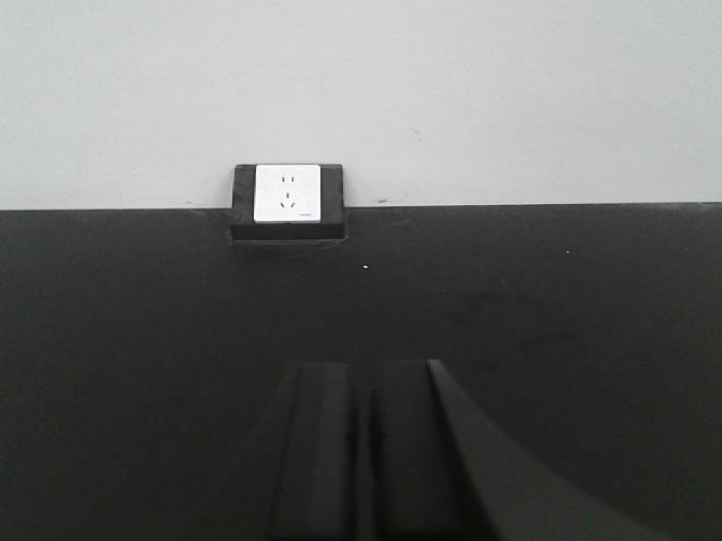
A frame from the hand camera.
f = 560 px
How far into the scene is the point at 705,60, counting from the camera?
713 mm.

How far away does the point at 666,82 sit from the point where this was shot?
727 mm.

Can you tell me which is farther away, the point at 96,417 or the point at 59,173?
The point at 59,173.

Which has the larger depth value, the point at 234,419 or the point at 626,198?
The point at 626,198.

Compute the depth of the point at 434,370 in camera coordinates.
109 mm.

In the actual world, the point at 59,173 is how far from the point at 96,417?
406 mm.

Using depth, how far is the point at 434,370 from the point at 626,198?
808 mm.

